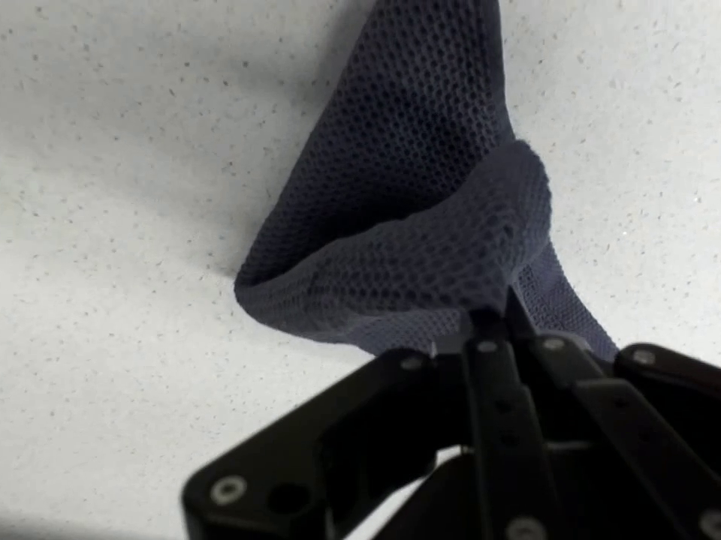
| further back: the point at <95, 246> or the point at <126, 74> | The point at <95, 246>. |
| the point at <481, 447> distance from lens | 3.4 in. |
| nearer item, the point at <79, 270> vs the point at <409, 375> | The point at <409, 375>. |
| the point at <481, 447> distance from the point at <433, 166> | 7.3 in. |
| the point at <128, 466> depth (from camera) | 17.2 in. |
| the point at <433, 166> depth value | 10.0 in. |
